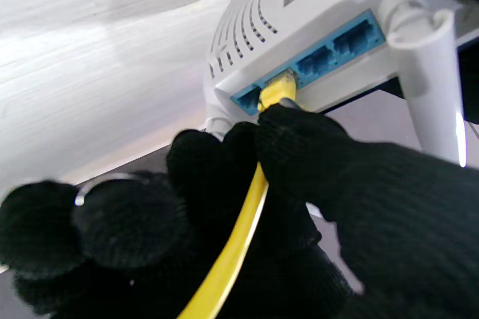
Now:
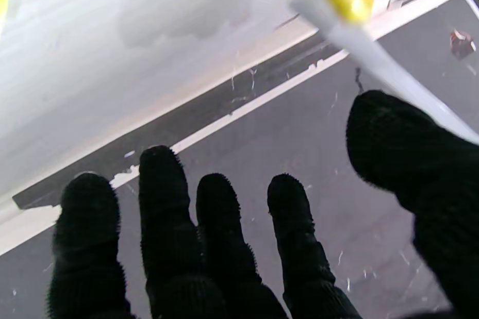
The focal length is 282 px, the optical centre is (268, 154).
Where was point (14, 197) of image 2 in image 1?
out of view
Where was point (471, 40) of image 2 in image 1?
hidden
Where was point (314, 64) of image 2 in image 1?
hidden
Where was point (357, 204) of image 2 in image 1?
hidden
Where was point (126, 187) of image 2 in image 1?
hidden
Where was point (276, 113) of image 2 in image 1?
hidden
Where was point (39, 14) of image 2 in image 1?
out of view
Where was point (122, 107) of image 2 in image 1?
[83, 157]
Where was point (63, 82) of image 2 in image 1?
[14, 140]
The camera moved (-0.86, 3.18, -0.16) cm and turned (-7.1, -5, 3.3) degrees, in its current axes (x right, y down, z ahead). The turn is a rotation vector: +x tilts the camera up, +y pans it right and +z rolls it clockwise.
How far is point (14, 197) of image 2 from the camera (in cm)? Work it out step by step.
Same point in image 1: out of view, so can't triangulate
Depth ~ 38.0 cm
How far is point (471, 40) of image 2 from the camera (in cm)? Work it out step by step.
Same point in image 1: hidden, so can't triangulate
Depth ~ 56.5 cm
